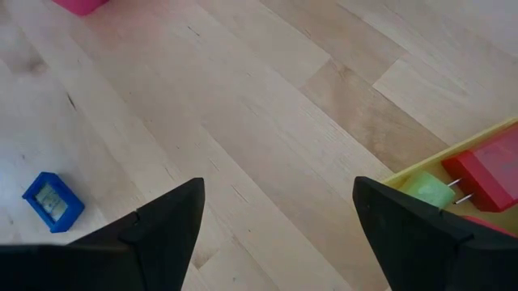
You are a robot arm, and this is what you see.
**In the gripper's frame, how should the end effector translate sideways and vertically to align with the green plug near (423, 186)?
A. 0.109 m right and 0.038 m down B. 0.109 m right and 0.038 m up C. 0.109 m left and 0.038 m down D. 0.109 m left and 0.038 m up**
A

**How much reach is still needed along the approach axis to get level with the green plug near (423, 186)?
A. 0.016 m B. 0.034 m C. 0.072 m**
C

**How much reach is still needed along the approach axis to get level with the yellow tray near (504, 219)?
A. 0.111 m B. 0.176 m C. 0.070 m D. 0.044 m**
C

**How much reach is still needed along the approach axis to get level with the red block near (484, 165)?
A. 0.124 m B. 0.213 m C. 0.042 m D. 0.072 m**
D

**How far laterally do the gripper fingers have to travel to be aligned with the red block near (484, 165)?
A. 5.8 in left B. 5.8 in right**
B

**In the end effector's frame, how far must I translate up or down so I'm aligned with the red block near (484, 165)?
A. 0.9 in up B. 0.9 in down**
B

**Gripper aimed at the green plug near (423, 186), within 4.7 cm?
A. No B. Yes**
A

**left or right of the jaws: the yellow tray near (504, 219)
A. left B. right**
B

